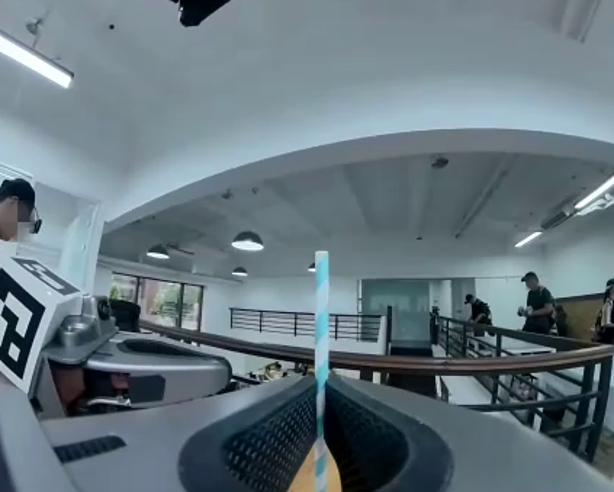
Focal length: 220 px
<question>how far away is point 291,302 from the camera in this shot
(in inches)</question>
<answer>About 293.2 inches from the camera.</answer>
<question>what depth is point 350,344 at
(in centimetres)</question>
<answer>631.7 centimetres, roughly.</answer>
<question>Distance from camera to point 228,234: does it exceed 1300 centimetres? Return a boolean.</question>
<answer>False</answer>
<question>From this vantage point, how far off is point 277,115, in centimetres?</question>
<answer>The camera is 159.7 centimetres from point 277,115.</answer>
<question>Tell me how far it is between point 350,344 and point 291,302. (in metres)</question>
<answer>Roughly 2.498 metres in a straight line.</answer>
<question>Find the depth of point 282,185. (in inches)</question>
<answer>Its depth is about 176.5 inches.</answer>
